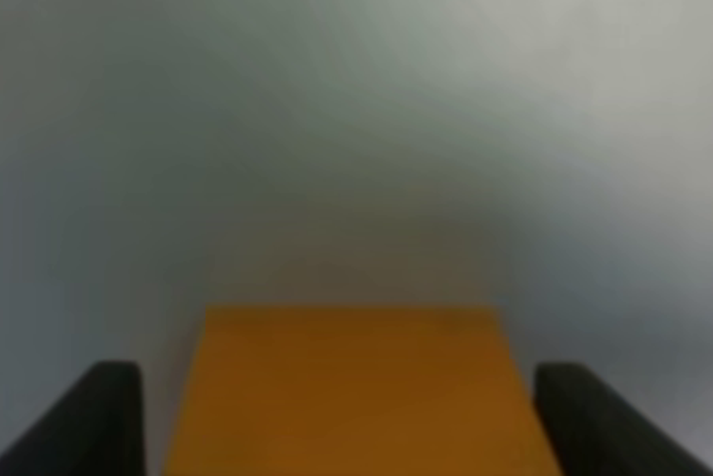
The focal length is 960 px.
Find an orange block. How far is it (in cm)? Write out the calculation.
Pixel: (329, 421)
Edges: (179, 422), (536, 422)
Apparent size = 536 - 179 = 357 px
Actual size ≈ 3.9 cm
Distance from the camera = focal length * actual size / apparent size = 960 * 3.9 / 357 = 10.5 cm
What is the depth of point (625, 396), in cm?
13.9
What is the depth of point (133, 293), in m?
0.13
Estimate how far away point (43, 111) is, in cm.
12.4
